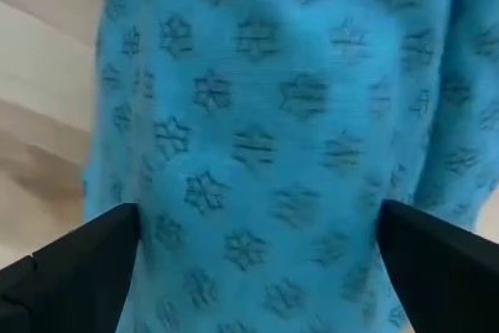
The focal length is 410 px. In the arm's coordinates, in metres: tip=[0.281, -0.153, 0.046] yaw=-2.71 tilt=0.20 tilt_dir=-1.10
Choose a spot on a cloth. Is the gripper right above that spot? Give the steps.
Cloth: pixel (294, 147)
Where the gripper would land: (270, 224)
Error right in the picture ≈ 0.003 m
Error up in the picture ≈ 0.024 m
Picture right, in the arm's axes = (cos(yaw), sin(yaw)) = (cos(-2.71), sin(-2.71)) = (-0.908, -0.418)
Picture up, in the arm's axes = (-sin(yaw), cos(yaw)) = (0.418, -0.908)
Move = error right · picture right + error up · picture up = 0.003 · (-0.908, -0.418) + 0.024 · (0.418, -0.908) = (0.007, -0.023) m
Target = tip + move = (0.281, -0.153) + (0.007, -0.023) = (0.288, -0.176) m
Length of the move = √(0.007² + (-0.023)²) = 0.024 m
Lined up (within 0.02 m)? 0.024 ≥ 0.02, so no
